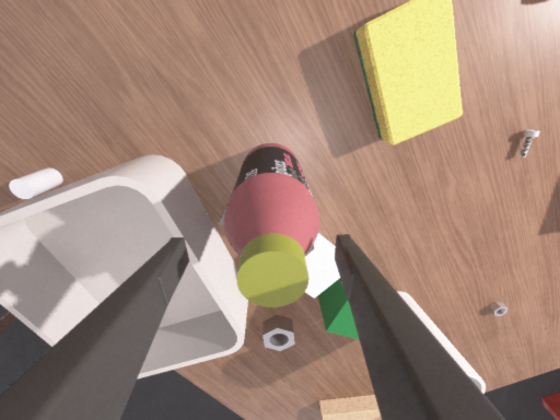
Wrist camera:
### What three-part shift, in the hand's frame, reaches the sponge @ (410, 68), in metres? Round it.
0.10 m to the right / 0.08 m up / 0.10 m forward

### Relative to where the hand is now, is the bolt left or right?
Right

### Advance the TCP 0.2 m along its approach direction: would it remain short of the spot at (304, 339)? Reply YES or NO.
NO

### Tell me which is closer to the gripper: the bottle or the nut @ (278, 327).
The bottle

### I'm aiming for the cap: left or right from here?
Left

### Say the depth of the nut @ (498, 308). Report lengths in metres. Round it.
0.32 m

